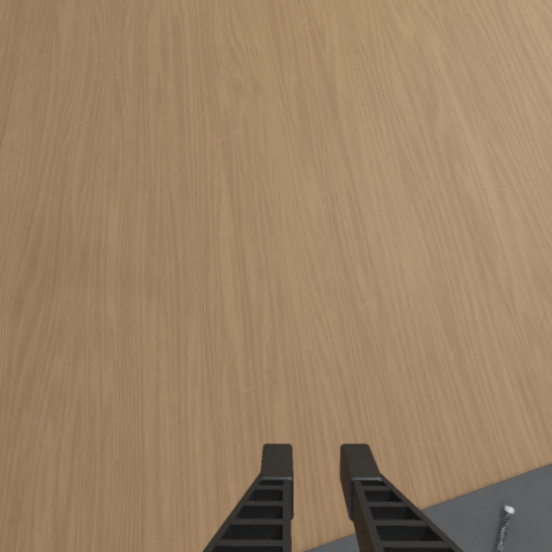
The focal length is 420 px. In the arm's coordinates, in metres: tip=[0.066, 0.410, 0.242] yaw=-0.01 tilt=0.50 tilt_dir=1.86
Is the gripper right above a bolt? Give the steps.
Bolt: at (505, 527)
Going straight down, the gripper lands at: (339, 453)
Error right in the picture ≈ 0.102 m
Error up in the picture ≈ -0.042 m
Picture right, in the arm's axes = (cos(yaw), sin(yaw)) = (cos(-0.01), sin(-0.01)) = (1.000, -0.010)
Picture up, in the arm's axes = (-sin(yaw), cos(yaw)) = (0.010, 1.000)
Move = error right × picture right + error up × picture up = 0.102 × (1.000, -0.010) + (-0.042) × (0.010, 1.000) = (0.102, -0.043) m
Goal = tip + move = (0.066, 0.410) + (0.102, -0.043) = (0.168, 0.367) m
Distance to move = √(0.102² + (-0.043)²) = 0.111 m
Lined up (within 0.02 m)? 0.111 ≥ 0.02, so no
